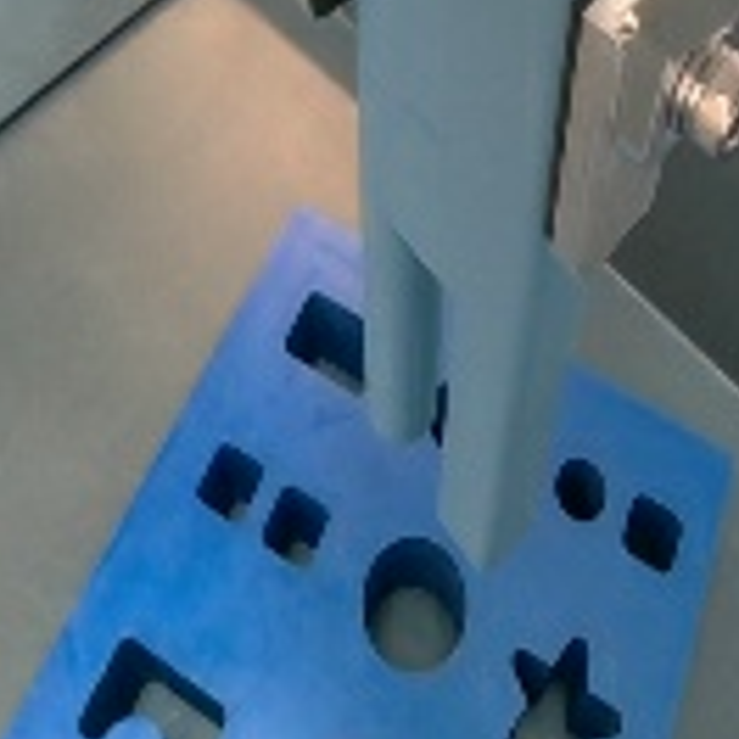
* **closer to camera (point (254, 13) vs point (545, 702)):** Point (545, 702).
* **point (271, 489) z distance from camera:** 39cm.
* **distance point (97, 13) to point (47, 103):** 5cm.
